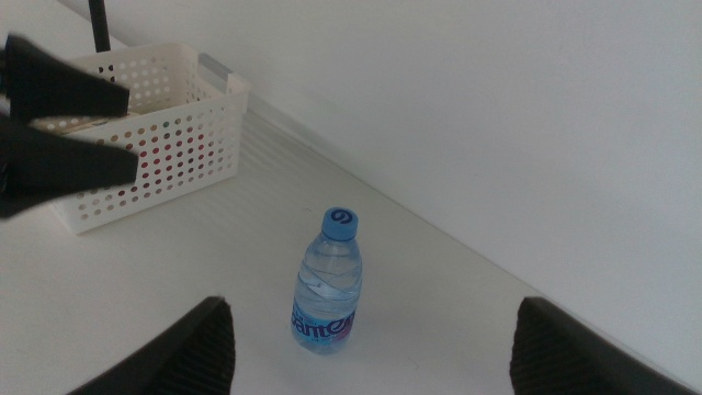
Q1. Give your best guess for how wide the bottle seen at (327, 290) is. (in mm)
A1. Best guess: 60 millimeters.

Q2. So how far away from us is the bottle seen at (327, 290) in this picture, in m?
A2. It's roughly 0.450 meters from the lens.

